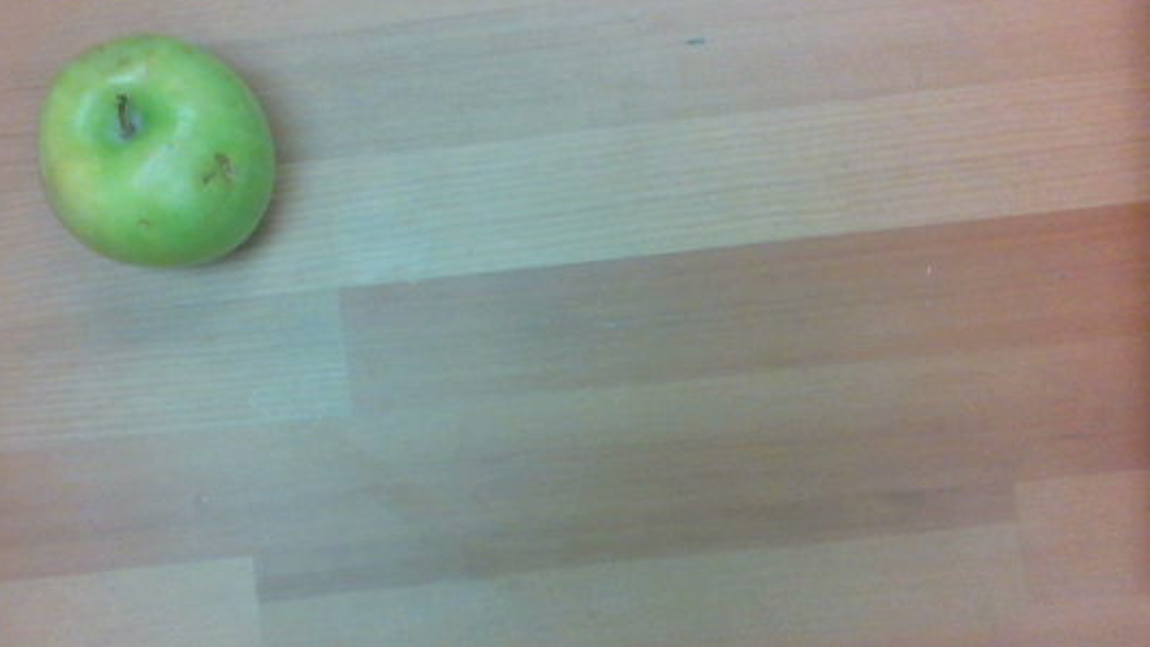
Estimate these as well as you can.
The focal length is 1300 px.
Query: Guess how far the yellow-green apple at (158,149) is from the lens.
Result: 36.4 centimetres.
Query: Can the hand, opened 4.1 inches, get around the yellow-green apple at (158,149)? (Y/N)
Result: Y.
